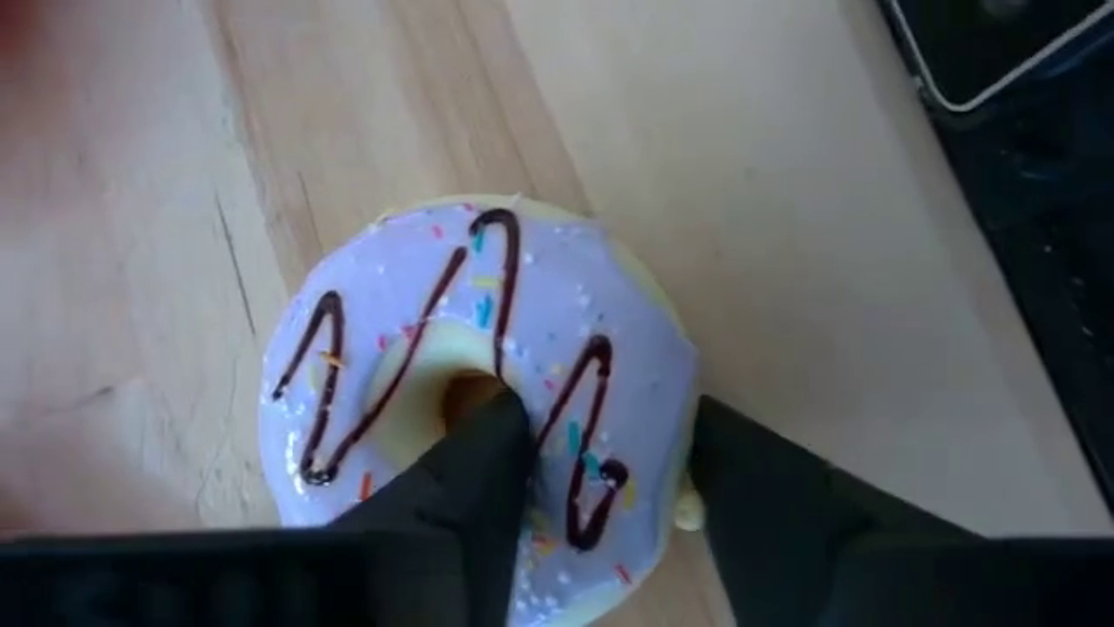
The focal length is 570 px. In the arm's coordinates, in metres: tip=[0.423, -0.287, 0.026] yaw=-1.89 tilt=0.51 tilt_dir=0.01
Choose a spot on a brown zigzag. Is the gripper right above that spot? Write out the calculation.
Brown zigzag: at (507, 279)
Going straight down, the gripper lands at: (613, 417)
Error right in the picture ≈ -0.016 m
Error up in the picture ≈ 0.024 m
Picture right, in the arm's axes = (cos(yaw), sin(yaw)) = (cos(-1.89), sin(-1.89)) = (-0.314, -0.949)
Picture up, in the arm's axes = (-sin(yaw), cos(yaw)) = (0.949, -0.314)
Move = error right × picture right + error up × picture up = -0.016 × (-0.314, -0.949) + 0.024 × (0.949, -0.314) = (0.028, 0.008) m
Goal = tip + move = (0.423, -0.287) + (0.028, 0.008) = (0.451, -0.279) m
Distance to move = √(0.028² + 0.008²) = 0.029 m
Lined up (within 0.02 m)? 0.029 ≥ 0.02, so no
